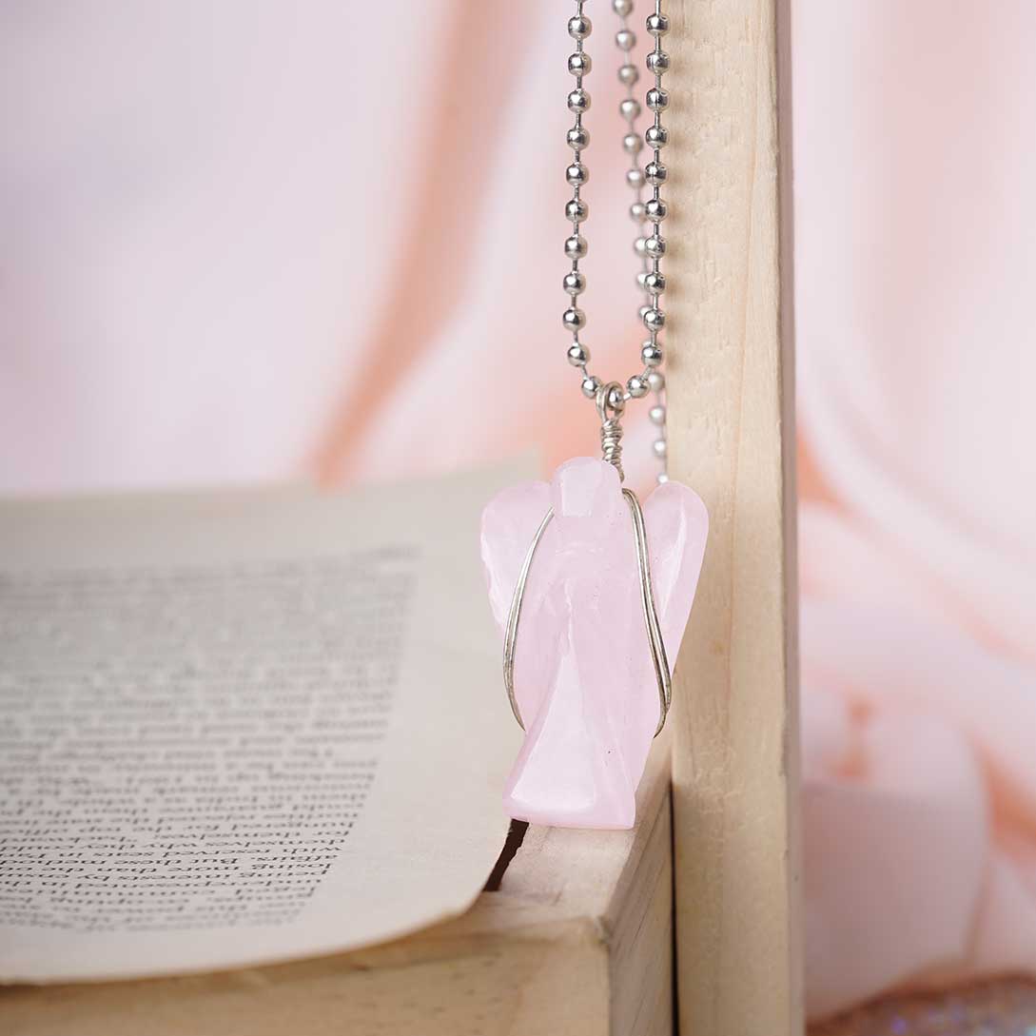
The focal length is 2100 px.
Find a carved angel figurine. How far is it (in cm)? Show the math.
Pixel: (587, 633)
Edges: (576, 824), (600, 461)
Size in the image = √((600 - 576)² + (824 - 461)²) = 364 px
Actual size ≈ 3.5 cm
Distance = focal length · actual size / size in the image = 2100 · 3.5 / 364 = 20.2 cm
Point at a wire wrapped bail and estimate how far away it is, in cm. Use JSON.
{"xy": [612, 423], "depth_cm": 20.8}
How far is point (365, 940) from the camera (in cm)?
18.2
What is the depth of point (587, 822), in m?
0.199
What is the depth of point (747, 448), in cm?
20.3
